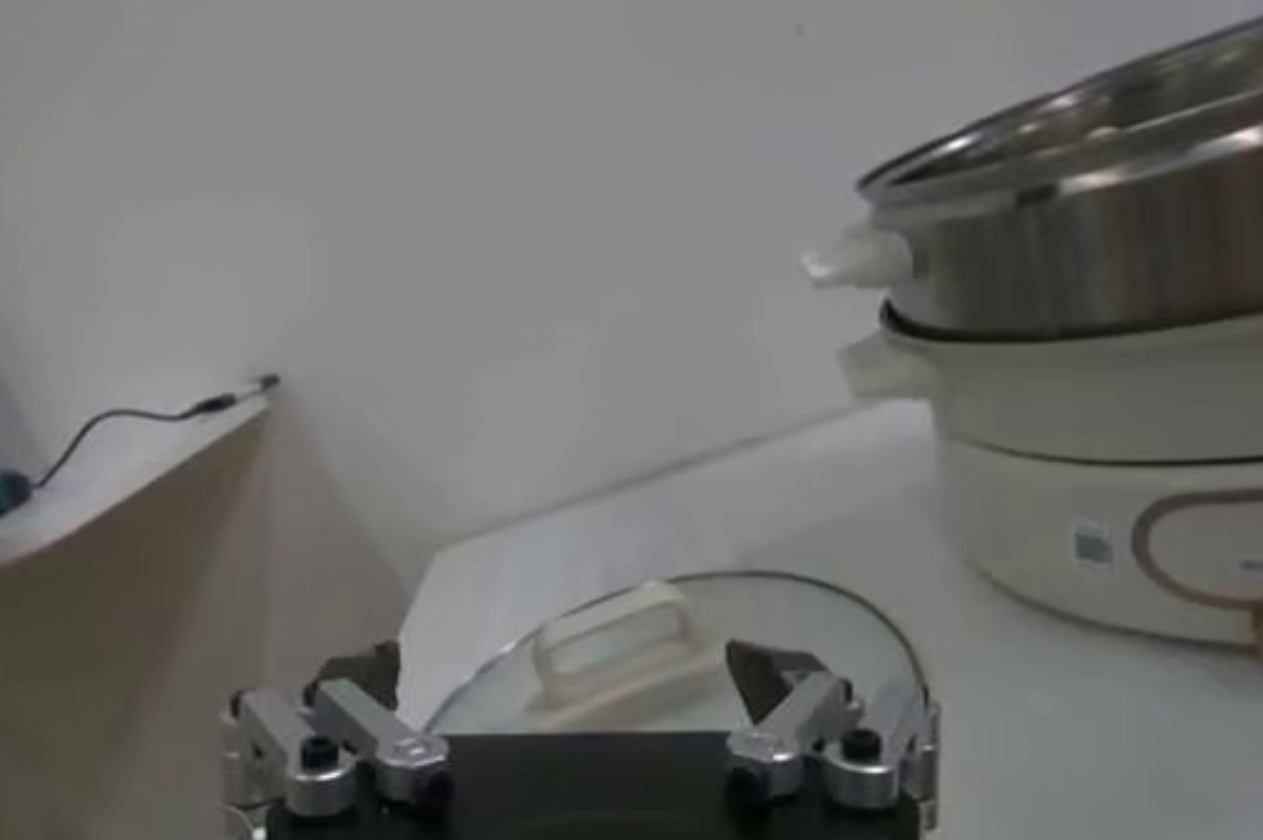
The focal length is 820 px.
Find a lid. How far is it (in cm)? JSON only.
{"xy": [622, 667], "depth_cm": 43.8}
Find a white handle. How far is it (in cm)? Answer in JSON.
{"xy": [888, 374], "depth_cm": 41.3}
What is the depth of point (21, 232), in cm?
76.4
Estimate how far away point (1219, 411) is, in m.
0.293
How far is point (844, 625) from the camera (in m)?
0.453
